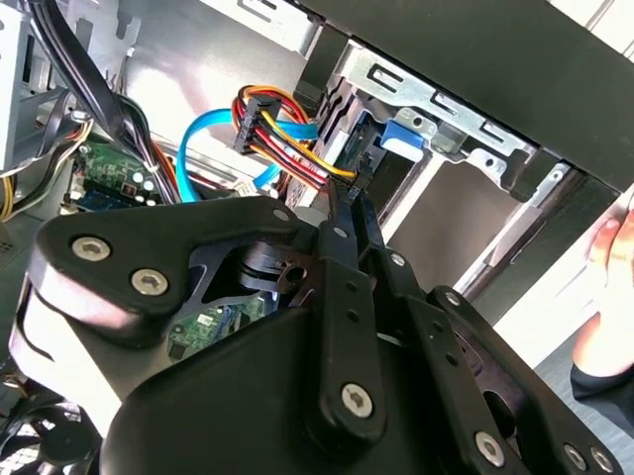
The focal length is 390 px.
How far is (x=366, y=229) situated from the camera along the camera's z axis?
14.1 centimetres

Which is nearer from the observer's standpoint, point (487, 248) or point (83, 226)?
point (83, 226)

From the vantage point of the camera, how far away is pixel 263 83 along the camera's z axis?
292 mm

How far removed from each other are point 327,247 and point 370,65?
64mm

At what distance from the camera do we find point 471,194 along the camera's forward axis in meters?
0.232

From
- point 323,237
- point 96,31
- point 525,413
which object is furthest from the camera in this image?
point 96,31

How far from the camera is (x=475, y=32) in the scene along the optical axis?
123 mm

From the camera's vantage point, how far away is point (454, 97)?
0.136m

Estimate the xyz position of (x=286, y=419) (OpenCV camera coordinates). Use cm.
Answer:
(-0.5, 3.0, 6.4)

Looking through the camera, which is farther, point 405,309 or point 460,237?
point 460,237

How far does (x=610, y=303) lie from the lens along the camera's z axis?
377mm

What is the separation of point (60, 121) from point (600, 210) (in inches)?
10.81

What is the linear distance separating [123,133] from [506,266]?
21.7 centimetres

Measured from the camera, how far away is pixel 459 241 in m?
0.224

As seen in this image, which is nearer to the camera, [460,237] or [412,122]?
[412,122]

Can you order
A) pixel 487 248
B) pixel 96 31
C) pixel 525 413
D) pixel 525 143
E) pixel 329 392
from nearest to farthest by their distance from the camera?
pixel 329 392, pixel 525 413, pixel 525 143, pixel 487 248, pixel 96 31

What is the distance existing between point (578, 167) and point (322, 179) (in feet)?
0.322

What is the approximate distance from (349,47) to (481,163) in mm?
73

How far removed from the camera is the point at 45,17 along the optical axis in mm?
154

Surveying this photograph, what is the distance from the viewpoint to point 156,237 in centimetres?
8.1

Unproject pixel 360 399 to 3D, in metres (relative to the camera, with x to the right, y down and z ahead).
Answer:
(0.007, 0.027, 0.065)

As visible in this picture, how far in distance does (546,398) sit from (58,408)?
1.286 feet

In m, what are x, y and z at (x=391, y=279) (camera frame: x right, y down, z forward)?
(0.022, 0.013, 0.113)
